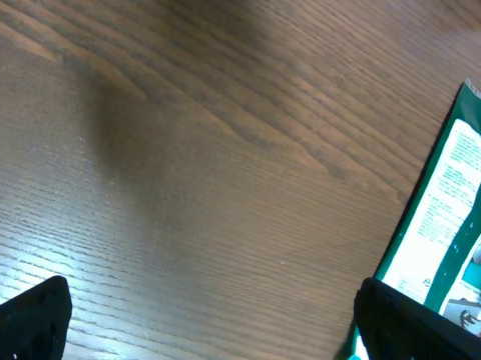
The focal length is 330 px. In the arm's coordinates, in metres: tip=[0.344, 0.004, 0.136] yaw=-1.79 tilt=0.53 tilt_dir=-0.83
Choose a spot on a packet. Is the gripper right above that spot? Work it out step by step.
Packet: pixel (441, 261)
Where the gripper would land: (145, 219)
Offset right in the picture ~ 0.284 m
Offset up in the picture ~ -0.051 m
Picture right, in the arm's axes = (cos(yaw), sin(yaw)) = (cos(-1.79), sin(-1.79)) = (-0.217, -0.976)
Picture up, in the arm's axes = (-sin(yaw), cos(yaw)) = (0.976, -0.217)
Move = offset right * picture right + offset up * picture up = 0.284 * (-0.217, -0.976) + (-0.051) * (0.976, -0.217) = (-0.111, -0.266) m
New position = tip + move = (0.344, 0.004) + (-0.111, -0.266) = (0.233, -0.262) m
Distance to move = sqrt((-0.111)**2 + (-0.266)**2) = 0.288 m
Lined up (within 0.02 m)? 0.288 >= 0.02, so no
